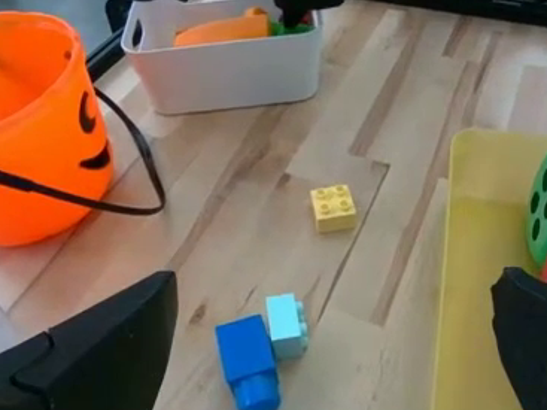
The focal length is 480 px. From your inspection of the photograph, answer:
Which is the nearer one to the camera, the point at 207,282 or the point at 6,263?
the point at 207,282

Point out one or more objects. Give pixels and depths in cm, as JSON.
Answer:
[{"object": "yellow tray", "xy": [479, 321], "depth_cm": 33.2}, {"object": "white bin", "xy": [231, 58], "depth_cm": 45.9}, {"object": "counter", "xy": [432, 96], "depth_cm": 49.6}]

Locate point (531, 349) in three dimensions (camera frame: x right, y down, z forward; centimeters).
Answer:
(4.8, 2.7, 8.7)

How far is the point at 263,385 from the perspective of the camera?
293 millimetres

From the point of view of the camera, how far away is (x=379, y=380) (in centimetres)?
31.5

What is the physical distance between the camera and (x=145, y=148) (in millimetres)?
483

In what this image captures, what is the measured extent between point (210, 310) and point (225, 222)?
3.28 inches

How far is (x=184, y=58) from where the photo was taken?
1.497ft

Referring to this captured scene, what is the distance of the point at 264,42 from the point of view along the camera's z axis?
447 millimetres

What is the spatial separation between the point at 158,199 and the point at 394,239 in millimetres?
211

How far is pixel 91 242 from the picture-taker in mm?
417

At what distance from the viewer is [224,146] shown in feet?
1.57

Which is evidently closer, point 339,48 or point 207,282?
point 207,282

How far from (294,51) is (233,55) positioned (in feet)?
0.19

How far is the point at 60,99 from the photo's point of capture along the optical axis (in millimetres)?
340

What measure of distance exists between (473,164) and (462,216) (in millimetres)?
43

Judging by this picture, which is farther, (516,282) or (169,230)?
(169,230)

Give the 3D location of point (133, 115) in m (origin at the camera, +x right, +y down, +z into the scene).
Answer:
(-0.151, -0.097, 0.525)
